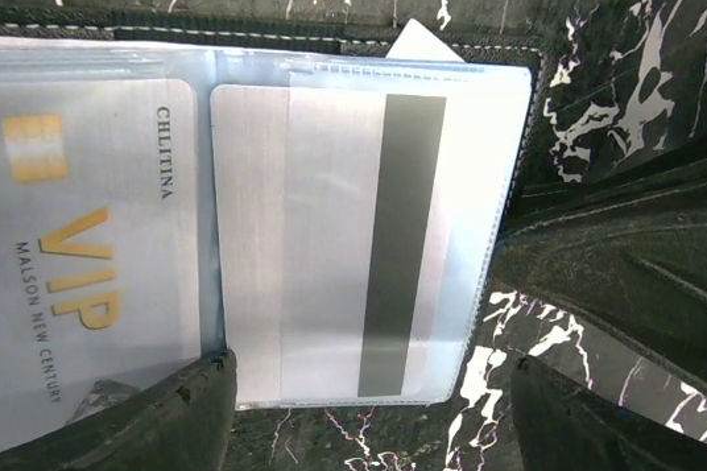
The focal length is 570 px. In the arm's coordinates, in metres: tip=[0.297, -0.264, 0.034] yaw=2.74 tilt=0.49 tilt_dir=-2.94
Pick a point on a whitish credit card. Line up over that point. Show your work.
Whitish credit card: at (13, 188)
Going straight down, the gripper lands at: (350, 335)
Gap right in the image ≈ -0.067 m
Gap up in the image ≈ 0.055 m
Image right, in the arm's axes = (cos(yaw), sin(yaw)) = (cos(2.74), sin(2.74)) = (-0.920, 0.391)
Image up, in the arm's axes = (-sin(yaw), cos(yaw)) = (-0.391, -0.920)
Move = gap right × image right + gap up × image up = -0.067 × (-0.920, 0.391) + 0.055 × (-0.391, -0.920) = (0.040, -0.077) m
Goal = tip + move = (0.297, -0.264) + (0.040, -0.077) = (0.337, -0.341) m
Length of the move = √(0.040² + (-0.077)²) = 0.087 m
Lined up before moving (within 0.02 m)? 0.087 ≥ 0.02, so no
